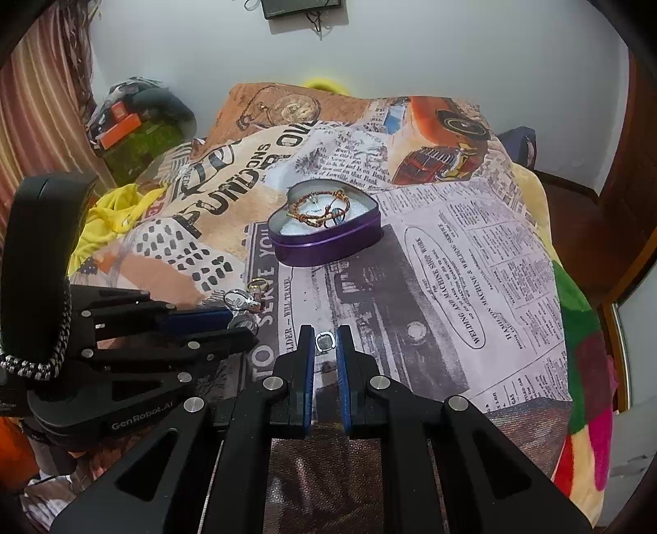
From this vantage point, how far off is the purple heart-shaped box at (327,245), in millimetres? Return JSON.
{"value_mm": 205}
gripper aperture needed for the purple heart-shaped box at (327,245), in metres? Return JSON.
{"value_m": 0.097}
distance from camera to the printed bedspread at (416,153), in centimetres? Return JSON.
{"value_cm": 31.2}
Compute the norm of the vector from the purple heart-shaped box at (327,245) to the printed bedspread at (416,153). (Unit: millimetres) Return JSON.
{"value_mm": 222}
